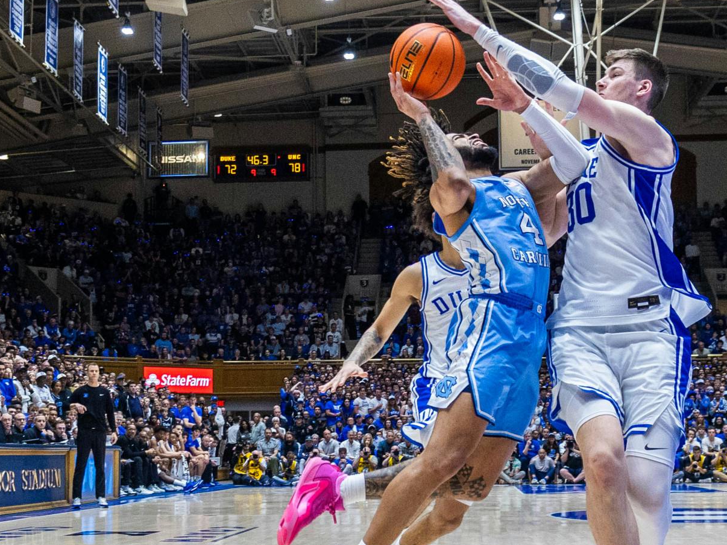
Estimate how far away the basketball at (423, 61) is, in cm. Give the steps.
Edge pixels: (427, 22), (427, 100)
Physical size ~ 29.6 cm
Apparent size = 100 - 22 = 78 px
Focal length ~ 1030 px
Depth = focal length * physical size / apparent size = 1030 * 29.6 / 78 = 390.9 cm
